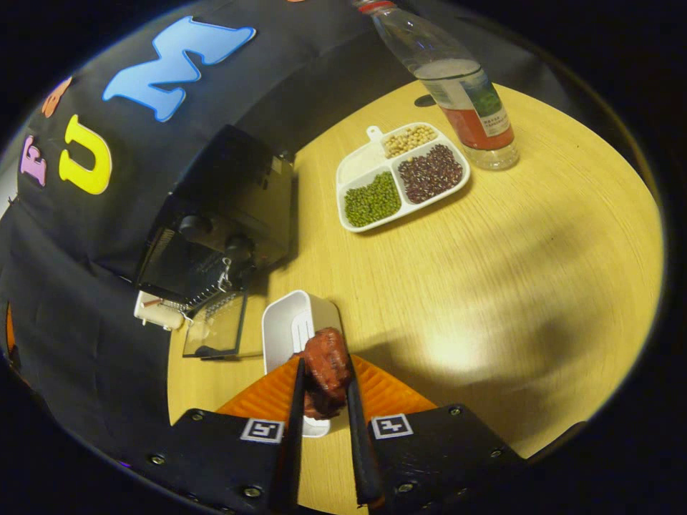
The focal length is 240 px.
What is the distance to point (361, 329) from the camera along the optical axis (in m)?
0.20

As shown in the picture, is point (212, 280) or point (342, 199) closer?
point (342, 199)

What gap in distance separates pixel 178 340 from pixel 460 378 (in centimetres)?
80.5

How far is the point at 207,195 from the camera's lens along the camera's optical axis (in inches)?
8.58

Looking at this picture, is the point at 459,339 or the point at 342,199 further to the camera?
the point at 342,199

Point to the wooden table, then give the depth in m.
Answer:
[502, 236], 0.147 m

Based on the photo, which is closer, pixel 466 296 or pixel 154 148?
pixel 466 296

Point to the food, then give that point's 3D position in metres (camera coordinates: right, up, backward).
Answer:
(325,372), at (-0.009, -0.072, -0.112)

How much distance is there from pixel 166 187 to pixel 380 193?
61.3 cm

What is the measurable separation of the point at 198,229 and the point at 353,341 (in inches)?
8.38

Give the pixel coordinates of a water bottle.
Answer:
(464, 86)

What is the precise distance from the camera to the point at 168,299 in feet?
1.29

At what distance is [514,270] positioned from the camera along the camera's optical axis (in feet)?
0.43

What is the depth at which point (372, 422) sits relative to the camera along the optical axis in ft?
0.21

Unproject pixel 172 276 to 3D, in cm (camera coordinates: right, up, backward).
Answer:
(-38.2, -4.7, -40.6)

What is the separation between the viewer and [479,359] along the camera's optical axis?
122mm

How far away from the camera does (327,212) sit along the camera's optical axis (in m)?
0.31

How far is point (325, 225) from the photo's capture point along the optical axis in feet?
0.97

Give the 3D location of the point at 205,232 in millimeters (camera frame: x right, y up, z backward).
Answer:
(-158, 34, -227)

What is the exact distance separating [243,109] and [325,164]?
24.7 cm

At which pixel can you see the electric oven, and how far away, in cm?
(216, 222), 22.9 cm
